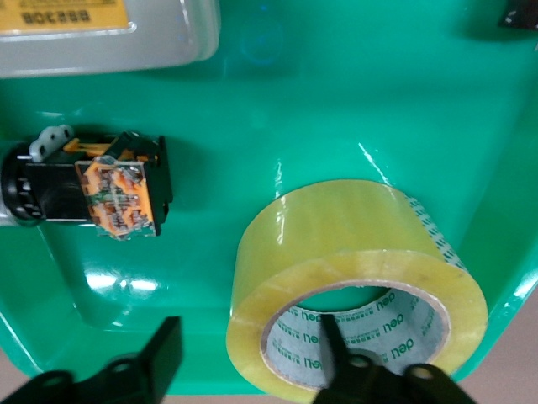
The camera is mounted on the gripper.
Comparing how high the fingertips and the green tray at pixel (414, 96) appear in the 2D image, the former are lower.
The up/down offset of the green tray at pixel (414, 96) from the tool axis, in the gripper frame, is 108 millimetres up.
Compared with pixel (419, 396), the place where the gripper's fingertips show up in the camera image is higher.
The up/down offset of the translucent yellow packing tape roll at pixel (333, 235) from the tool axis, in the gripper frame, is 55 millimetres up.
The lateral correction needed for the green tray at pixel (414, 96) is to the right.
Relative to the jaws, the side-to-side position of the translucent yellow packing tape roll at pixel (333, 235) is 33 millimetres to the right.
